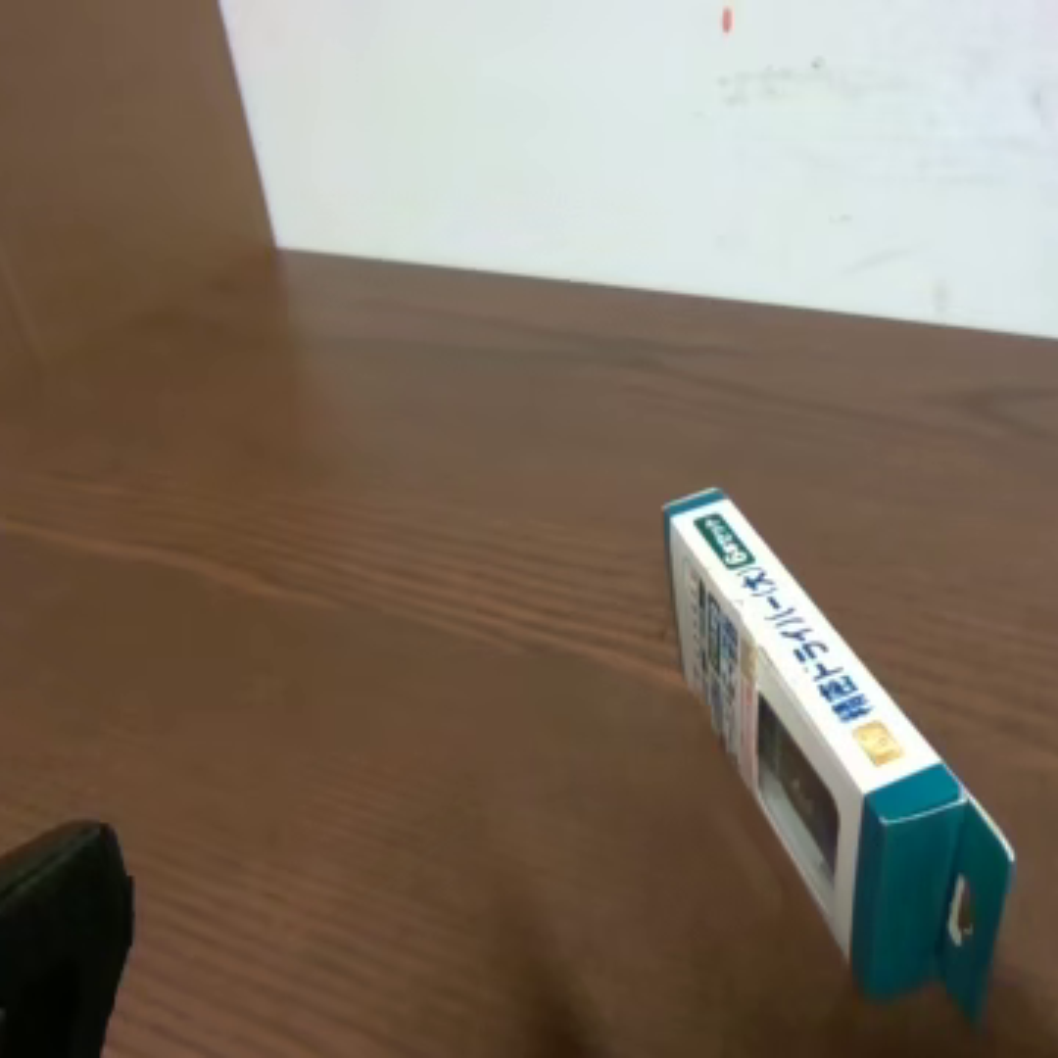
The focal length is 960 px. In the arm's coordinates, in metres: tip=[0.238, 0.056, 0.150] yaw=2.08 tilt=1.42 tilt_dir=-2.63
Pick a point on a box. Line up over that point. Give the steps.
Box: at (894, 847)
Going straight down, the gripper lands: below the image
Error right in the image ≈ 0.050 m
Error up in the image ≈ 0.073 m
Image right, in the arm's axes = (cos(yaw), sin(yaw)) = (cos(2.08), sin(2.08)) = (-0.487, 0.873)
Image up, in the arm's axes = (-sin(yaw), cos(yaw)) = (-0.873, -0.487)
Move = error right × image right + error up × image up = 0.050 × (-0.487, 0.873) + 0.073 × (-0.873, -0.487) = (-0.088, 0.008) m
New position = tip + move = (0.238, 0.056) + (-0.088, 0.008) = (0.150, 0.064) m
Length of the move = √((-0.088)² + 0.008²) = 0.088 m
Lined up to begin with (within 0.02 m)? 0.088 ≥ 0.02, so no
